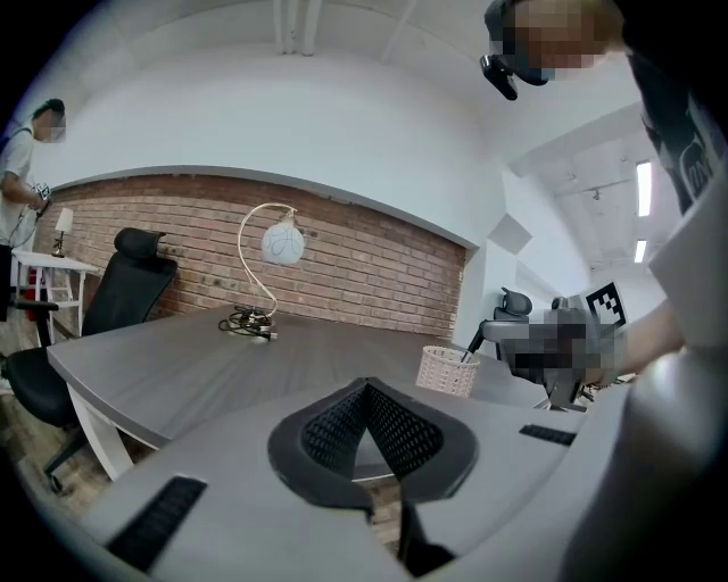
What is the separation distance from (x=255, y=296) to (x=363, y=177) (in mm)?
850

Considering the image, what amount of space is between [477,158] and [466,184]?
394mm

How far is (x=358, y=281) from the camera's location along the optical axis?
964 millimetres

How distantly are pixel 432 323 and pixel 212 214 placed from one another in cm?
152.1

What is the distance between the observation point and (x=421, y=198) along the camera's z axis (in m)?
0.931

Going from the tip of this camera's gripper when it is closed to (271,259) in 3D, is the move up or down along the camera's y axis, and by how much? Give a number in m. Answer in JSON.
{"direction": "up", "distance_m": 0.146}

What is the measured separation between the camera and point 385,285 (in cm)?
101.1

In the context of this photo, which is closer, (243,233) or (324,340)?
(324,340)

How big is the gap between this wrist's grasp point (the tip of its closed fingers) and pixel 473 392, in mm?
364

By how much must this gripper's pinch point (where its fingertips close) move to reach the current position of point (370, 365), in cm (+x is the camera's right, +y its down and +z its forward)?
(0.6, 13.6, 30.1)

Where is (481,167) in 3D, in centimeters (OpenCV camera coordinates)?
(96.7, -102.1, 107.6)

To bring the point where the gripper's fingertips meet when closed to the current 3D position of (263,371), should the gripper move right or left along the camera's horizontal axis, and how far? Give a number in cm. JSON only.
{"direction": "left", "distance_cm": 19.3}

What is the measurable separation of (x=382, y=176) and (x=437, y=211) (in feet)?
1.297

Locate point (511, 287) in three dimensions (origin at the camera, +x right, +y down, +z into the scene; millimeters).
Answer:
(1136, -28, 1095)

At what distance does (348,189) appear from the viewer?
0.808 metres

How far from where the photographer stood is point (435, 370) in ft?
0.701

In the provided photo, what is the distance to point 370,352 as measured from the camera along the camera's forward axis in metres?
0.514

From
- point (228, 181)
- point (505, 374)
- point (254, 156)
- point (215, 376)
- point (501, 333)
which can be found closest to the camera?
point (501, 333)

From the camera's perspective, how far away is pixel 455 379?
0.197 m

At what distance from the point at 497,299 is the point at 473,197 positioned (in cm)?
77.6

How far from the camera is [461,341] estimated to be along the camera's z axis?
107.6cm

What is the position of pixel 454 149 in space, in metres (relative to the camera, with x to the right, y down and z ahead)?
(0.696, -1.101, 1.020)

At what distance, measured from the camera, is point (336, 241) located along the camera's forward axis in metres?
0.926

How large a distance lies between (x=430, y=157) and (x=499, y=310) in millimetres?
1107

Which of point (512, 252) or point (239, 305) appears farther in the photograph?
point (512, 252)

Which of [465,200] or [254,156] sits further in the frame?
[465,200]

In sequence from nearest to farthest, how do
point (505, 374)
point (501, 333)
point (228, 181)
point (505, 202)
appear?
point (501, 333), point (505, 374), point (228, 181), point (505, 202)
